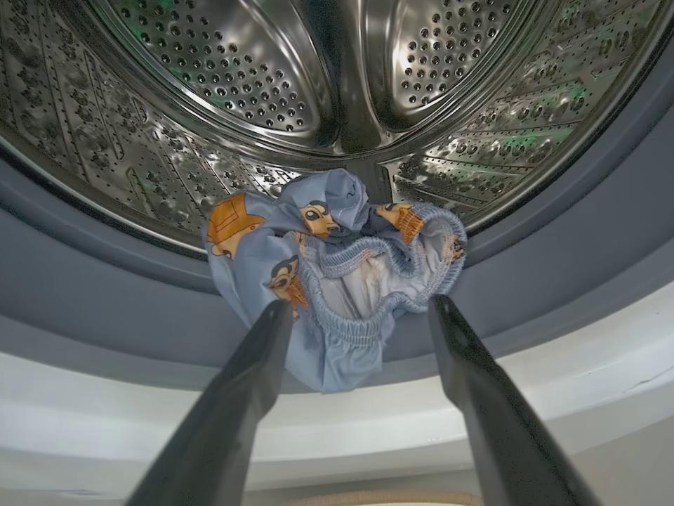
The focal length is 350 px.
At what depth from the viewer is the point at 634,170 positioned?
12.8 cm

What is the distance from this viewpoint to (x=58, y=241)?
0.167 metres

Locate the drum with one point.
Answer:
(238, 71)

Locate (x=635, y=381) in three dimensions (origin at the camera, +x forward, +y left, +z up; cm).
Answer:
(17.8, -16.8, -7.3)

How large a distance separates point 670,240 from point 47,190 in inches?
10.53

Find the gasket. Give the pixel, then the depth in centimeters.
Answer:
[623,231], 12.9 centimeters

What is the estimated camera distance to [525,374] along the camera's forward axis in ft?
0.637

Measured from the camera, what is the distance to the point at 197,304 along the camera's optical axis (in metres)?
0.191

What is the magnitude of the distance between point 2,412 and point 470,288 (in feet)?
0.790

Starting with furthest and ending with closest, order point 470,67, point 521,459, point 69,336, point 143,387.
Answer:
point 470,67 → point 143,387 → point 69,336 → point 521,459

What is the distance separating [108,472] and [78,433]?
46mm

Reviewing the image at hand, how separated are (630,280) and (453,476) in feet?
0.837

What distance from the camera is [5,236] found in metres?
0.148

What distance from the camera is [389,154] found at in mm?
432

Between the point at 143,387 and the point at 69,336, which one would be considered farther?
the point at 143,387

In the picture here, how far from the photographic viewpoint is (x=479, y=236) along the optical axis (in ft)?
0.638

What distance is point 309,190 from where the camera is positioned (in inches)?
8.23

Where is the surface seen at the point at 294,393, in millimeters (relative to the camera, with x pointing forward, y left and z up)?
(192, 22, -76)

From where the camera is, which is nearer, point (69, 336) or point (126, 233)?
point (69, 336)
